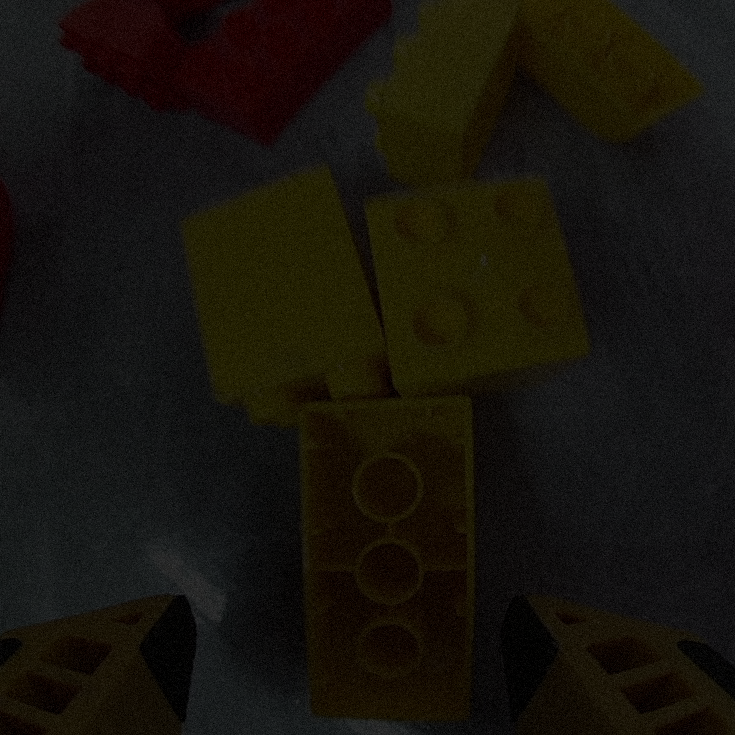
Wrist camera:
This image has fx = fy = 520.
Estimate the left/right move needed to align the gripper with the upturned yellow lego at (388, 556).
right 6 mm
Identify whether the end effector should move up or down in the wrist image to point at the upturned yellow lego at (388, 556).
up
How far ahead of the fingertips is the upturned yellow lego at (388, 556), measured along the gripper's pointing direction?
8 mm
